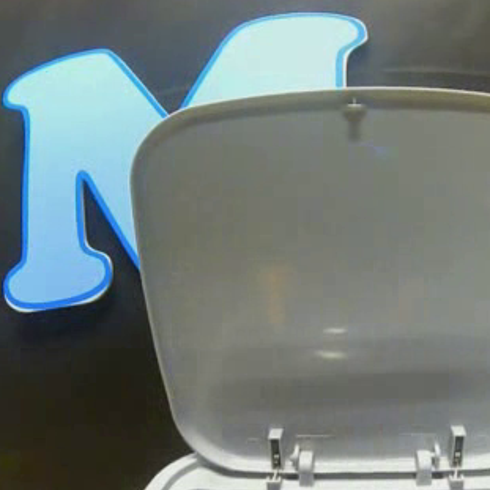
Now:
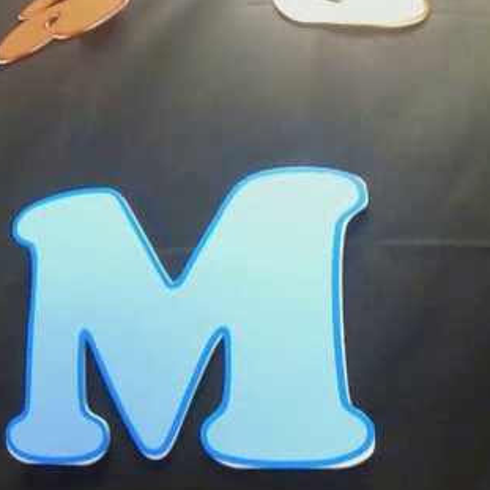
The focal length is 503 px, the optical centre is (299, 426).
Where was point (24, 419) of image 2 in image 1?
[22, 268]
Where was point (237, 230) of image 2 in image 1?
[235, 64]
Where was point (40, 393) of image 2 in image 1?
[37, 239]
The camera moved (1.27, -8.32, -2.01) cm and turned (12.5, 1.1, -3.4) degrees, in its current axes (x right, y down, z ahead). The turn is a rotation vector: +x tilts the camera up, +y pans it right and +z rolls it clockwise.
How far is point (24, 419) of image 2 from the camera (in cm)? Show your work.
In image 1: (22, 268)
Lens distortion: too large to triangulate
Estimated depth ≈ 45.3 cm
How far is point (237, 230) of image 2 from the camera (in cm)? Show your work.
In image 1: (235, 64)
Lens distortion: too large to triangulate
Estimated depth ≈ 41.8 cm
